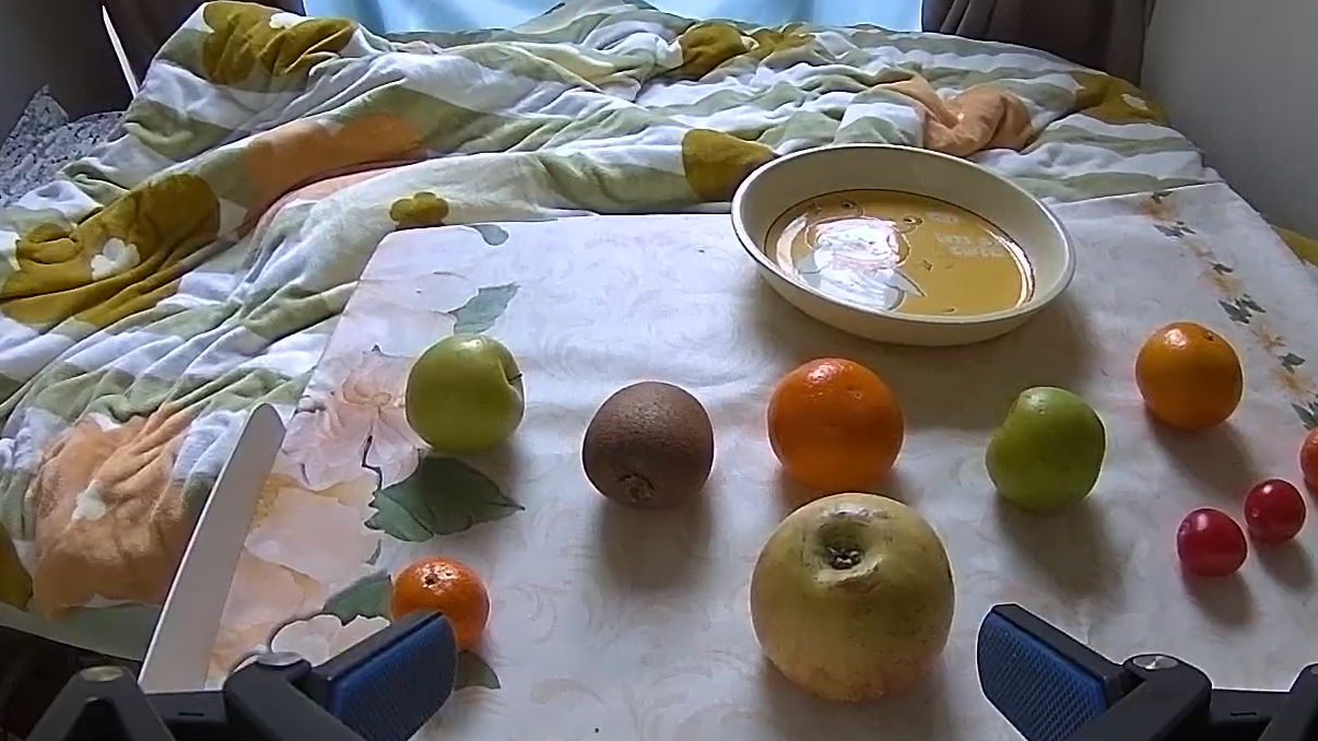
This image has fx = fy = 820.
> How broad is the fuzzy brown kiwi?
The fuzzy brown kiwi: about 5.4cm.
> Is the worktop or is the rumpled floral quilt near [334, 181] the farther one from the camera?
It's the rumpled floral quilt.
> How much jaw opening does the big yellow pear-like fruit require?
I'd estimate 6.7cm.
